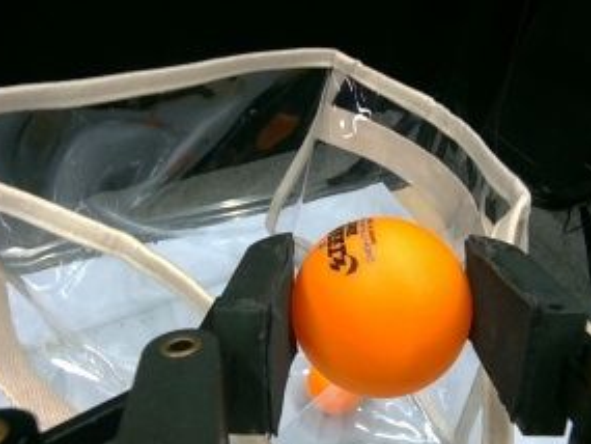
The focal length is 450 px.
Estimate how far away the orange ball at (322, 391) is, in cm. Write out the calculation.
Real size: about 3.8 cm
Edge pixels: (305, 381), (351, 409)
Size in the image = sqrt((351 - 305)^2 + (409 - 381)^2) = 54 px
Distance = focal length * real size / size in the image = 450 * 3.8 / 54 = 31.7 cm
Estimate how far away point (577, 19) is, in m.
1.214
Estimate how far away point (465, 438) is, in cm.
30.1
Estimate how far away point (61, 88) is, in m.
0.194
